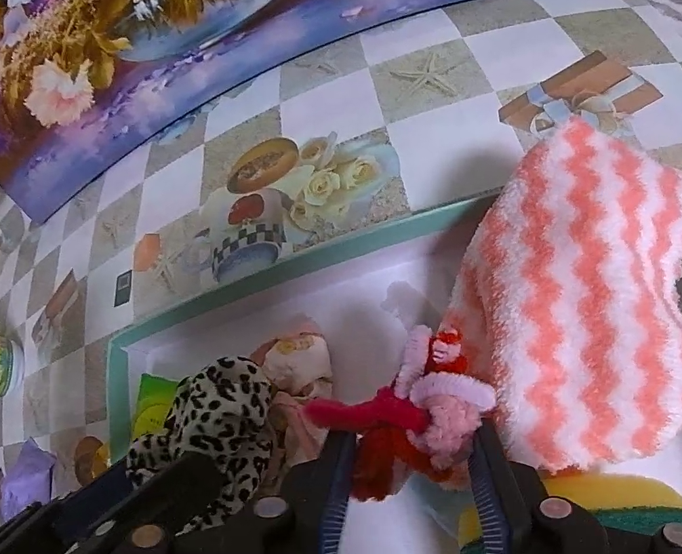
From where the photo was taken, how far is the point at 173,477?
0.116 meters

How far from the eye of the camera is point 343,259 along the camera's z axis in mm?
189

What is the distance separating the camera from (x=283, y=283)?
20.0cm

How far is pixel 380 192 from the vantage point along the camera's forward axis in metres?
0.216

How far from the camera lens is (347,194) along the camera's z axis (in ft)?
0.735

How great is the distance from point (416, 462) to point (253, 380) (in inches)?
3.04

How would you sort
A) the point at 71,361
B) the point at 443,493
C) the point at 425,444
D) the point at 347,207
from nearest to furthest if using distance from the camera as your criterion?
the point at 425,444 < the point at 443,493 < the point at 347,207 < the point at 71,361

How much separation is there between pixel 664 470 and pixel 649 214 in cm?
10.4

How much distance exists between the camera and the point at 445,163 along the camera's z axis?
0.208 meters

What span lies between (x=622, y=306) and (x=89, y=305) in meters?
0.346

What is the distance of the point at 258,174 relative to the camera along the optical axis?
0.258m

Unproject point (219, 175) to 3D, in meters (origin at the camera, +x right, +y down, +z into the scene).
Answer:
(-0.084, -0.070, 0.274)

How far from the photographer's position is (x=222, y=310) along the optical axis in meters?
0.213

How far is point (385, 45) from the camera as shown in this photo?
26.2 cm

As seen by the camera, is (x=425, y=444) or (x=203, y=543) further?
(x=425, y=444)

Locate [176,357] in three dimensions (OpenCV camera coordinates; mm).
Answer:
(-98, 44, 228)

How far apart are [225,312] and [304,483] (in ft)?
0.458

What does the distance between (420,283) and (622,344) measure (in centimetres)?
10.1

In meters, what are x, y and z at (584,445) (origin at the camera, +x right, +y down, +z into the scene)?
(0.070, 0.049, 0.099)

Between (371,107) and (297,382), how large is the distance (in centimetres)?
16.8

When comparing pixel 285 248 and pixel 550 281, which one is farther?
pixel 285 248

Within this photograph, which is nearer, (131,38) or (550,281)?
(550,281)

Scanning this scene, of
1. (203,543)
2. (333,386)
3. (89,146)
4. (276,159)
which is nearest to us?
(203,543)
